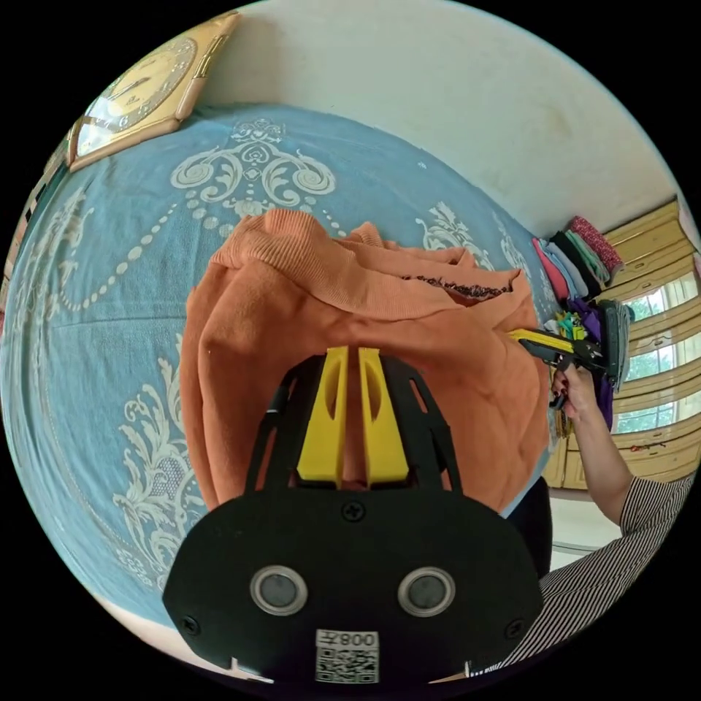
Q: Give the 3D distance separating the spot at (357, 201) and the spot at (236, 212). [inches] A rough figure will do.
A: About 7 in apart.
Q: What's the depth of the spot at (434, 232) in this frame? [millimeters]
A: Around 347 mm.
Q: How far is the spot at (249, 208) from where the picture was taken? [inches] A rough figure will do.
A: Close to 8 in.
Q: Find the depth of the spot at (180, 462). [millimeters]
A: Estimated at 137 mm.
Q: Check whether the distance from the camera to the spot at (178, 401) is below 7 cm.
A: no
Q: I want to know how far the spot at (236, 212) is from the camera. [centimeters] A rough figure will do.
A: 20 cm or so.
